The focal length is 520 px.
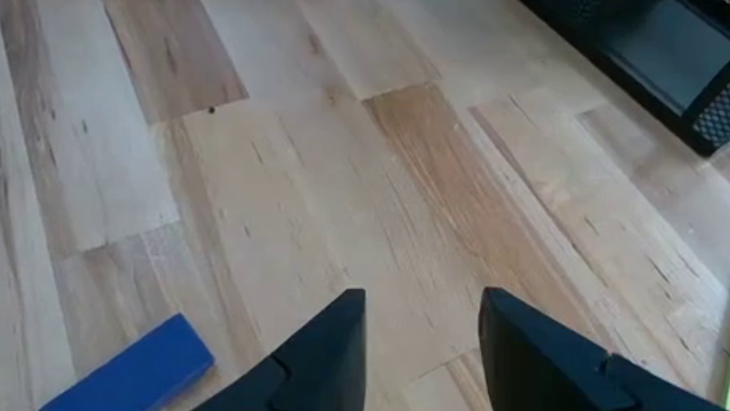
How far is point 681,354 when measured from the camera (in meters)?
0.178

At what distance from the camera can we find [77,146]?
20.6 cm

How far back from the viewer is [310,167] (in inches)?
8.30

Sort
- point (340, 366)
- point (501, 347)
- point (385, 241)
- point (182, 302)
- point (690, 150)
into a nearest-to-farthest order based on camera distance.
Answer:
point (340, 366) < point (501, 347) < point (182, 302) < point (385, 241) < point (690, 150)

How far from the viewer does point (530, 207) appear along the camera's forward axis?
0.209 metres

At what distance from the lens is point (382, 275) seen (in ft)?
0.610

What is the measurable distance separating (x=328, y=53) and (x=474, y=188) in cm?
9.7

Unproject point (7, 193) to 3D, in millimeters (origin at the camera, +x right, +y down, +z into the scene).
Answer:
(-129, -4, 192)

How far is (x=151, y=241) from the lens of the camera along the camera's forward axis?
0.186m

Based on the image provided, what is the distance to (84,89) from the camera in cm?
22.3

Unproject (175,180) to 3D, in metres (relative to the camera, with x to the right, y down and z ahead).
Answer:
(-0.072, -0.009, 0.201)

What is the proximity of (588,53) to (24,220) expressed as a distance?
0.261m

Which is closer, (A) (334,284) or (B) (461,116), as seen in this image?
(A) (334,284)

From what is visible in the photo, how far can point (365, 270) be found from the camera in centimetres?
18.7

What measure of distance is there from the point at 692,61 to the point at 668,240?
0.393 ft

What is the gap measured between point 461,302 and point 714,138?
0.147 meters

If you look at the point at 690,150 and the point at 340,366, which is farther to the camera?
the point at 690,150

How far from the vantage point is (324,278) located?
18.3 centimetres

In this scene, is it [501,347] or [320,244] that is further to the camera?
[320,244]

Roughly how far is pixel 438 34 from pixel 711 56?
149 mm

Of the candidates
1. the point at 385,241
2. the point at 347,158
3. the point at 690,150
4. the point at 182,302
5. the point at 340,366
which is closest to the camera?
the point at 340,366

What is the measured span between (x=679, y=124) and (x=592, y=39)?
6.3 cm

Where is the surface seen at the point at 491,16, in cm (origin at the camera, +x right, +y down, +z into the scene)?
(6.8, -10.1, 28.0)
